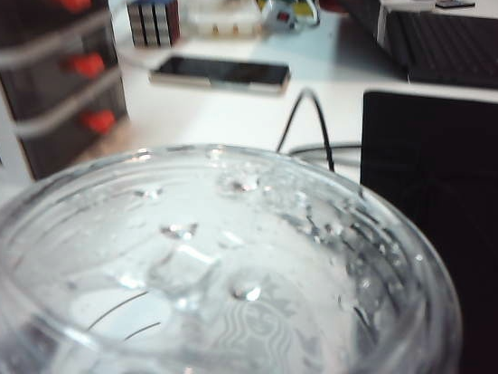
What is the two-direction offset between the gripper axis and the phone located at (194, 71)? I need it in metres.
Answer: left: 0.068 metres, down: 0.070 metres
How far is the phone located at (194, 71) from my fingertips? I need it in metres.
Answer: 0.432 metres
